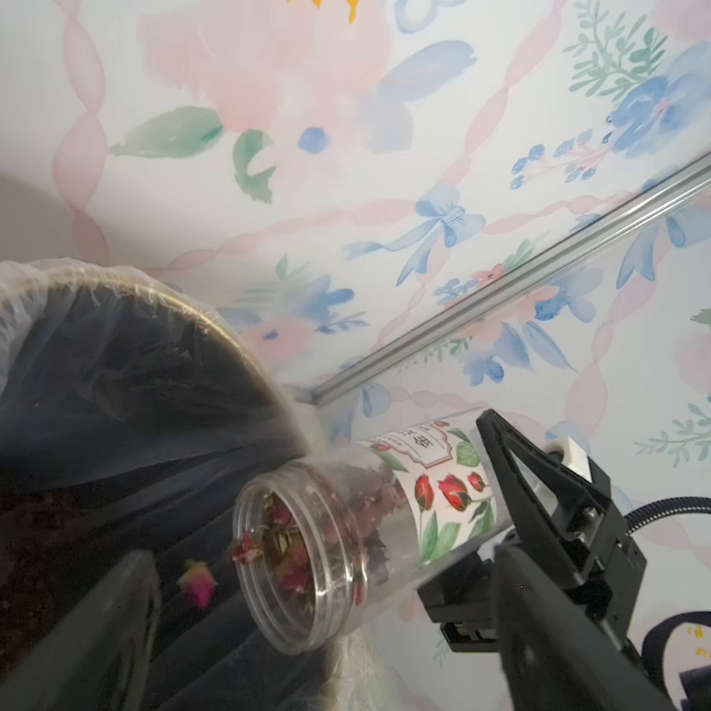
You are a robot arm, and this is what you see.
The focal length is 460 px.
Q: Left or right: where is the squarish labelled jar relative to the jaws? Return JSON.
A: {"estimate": "right"}
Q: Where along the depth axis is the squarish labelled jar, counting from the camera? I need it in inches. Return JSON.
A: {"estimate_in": 7.5}
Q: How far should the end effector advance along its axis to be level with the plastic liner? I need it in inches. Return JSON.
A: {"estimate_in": 5.9}
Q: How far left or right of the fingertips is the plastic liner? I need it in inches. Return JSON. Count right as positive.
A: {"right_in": -6.0}
